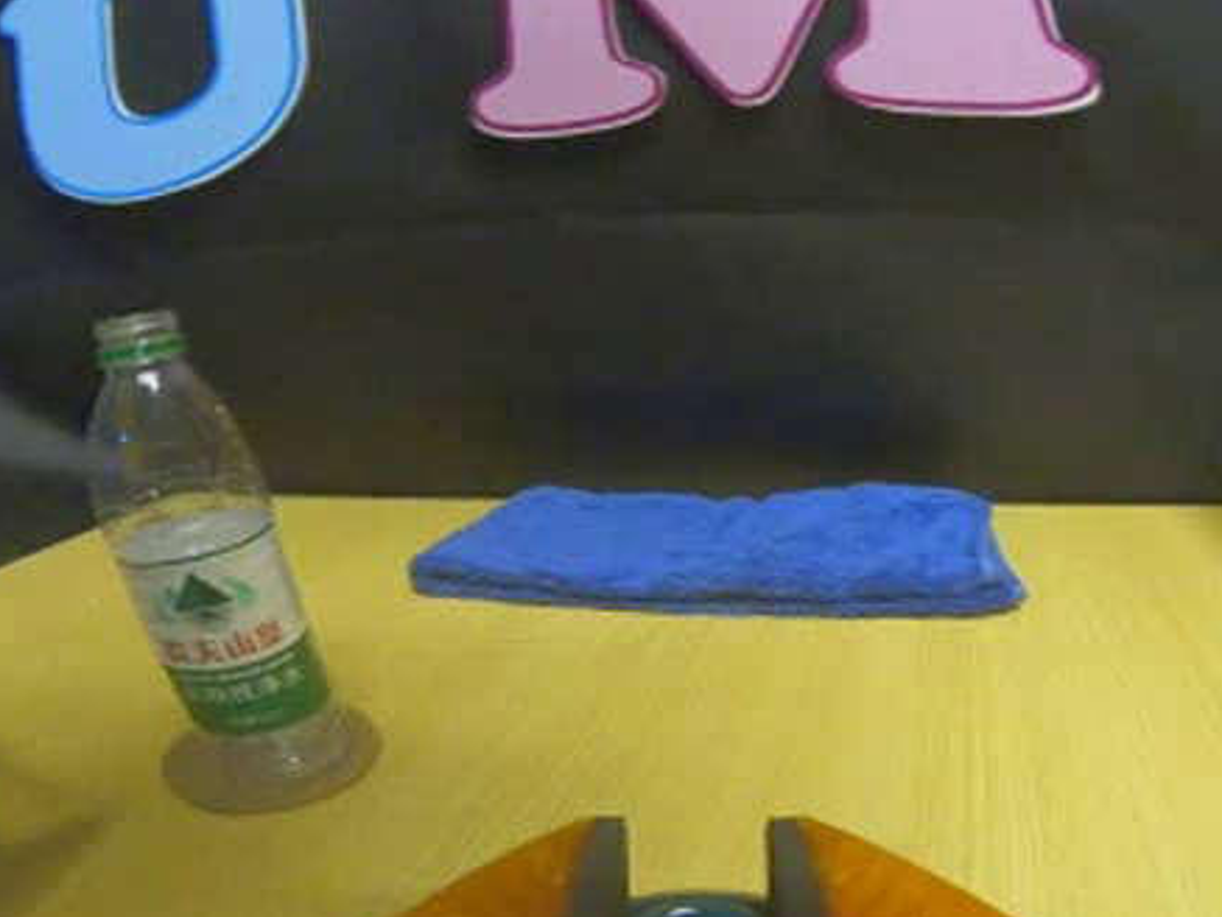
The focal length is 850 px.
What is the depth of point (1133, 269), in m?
0.439
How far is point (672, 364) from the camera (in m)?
0.531
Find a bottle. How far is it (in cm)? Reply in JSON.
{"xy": [183, 504], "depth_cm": 24.2}
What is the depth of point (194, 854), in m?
0.251
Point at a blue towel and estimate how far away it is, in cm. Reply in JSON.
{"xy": [840, 552], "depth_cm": 46.5}
